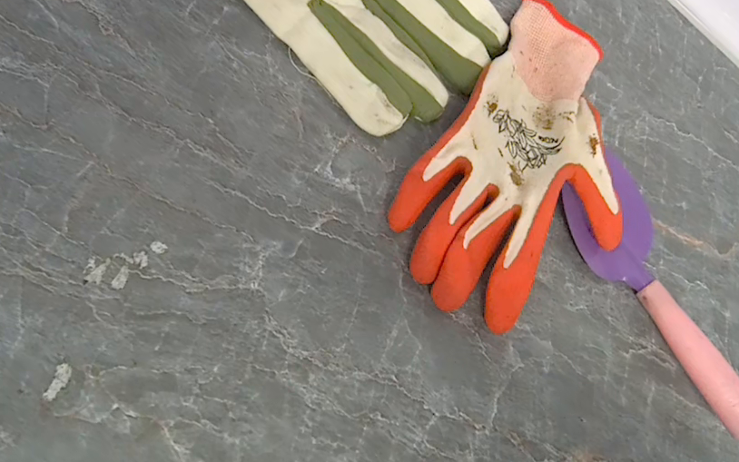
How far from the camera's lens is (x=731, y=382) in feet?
1.174

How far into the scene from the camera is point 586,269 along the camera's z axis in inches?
15.28

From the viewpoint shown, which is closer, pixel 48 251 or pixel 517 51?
pixel 48 251

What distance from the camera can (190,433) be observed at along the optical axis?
288mm

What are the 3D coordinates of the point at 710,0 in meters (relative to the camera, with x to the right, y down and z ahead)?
(0.298, -0.188, 0.507)

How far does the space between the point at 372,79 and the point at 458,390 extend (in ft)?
0.574

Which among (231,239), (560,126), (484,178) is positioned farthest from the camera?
(560,126)

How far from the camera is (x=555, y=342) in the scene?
36.4 centimetres

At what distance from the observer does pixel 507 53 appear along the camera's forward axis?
38.7 centimetres

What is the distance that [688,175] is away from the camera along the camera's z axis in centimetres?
44.6

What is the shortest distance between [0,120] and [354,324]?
0.626ft

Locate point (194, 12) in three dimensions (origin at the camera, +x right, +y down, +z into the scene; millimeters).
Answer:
(-95, -114, 350)

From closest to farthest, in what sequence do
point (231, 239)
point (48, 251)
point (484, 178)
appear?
point (48, 251)
point (231, 239)
point (484, 178)

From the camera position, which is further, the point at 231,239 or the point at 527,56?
the point at 527,56

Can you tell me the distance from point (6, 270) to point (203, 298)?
0.272ft

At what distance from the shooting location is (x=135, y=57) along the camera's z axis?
1.087ft

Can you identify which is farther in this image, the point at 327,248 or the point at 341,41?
the point at 341,41

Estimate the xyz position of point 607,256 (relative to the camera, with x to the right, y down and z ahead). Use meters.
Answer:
(0.157, 0.015, 0.388)

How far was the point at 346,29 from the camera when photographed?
36.8 centimetres

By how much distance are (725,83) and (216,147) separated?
422 millimetres

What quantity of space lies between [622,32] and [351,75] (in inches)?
9.58

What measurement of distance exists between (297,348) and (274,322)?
0.65 inches

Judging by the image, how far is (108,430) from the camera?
0.279m
